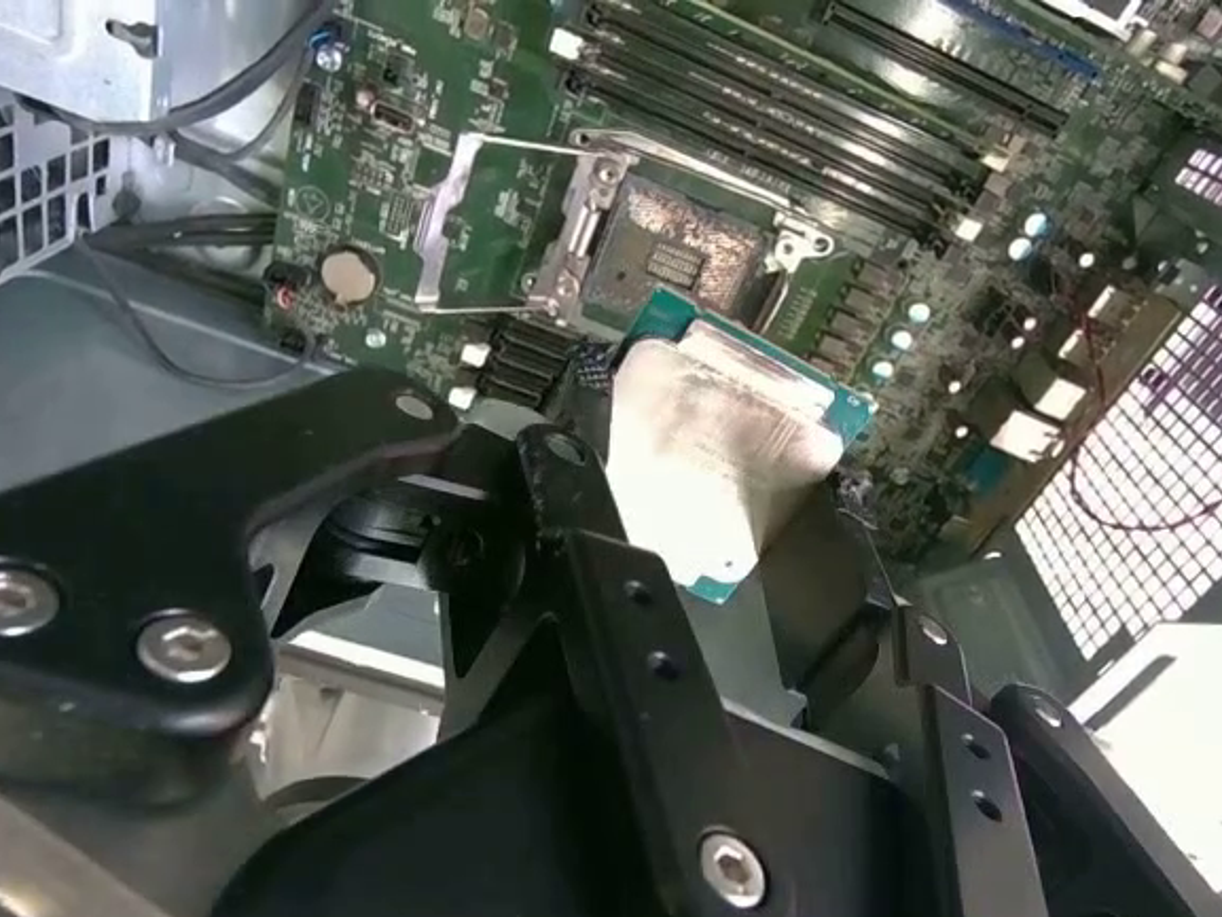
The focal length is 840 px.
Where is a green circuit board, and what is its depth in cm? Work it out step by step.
Position in the image: (987, 117)
Endpoints: (343, 61), (1069, 319)
Span in pixels = √((1069 - 343)² + (319 - 61)²) = 770 px
Actual span ≈ 27.8 cm
Depth = focal length · actual span / span in pixels = 840 · 27.8 / 770 = 30.3 cm
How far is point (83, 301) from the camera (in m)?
0.314
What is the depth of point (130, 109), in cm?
21.3
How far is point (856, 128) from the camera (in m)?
0.285
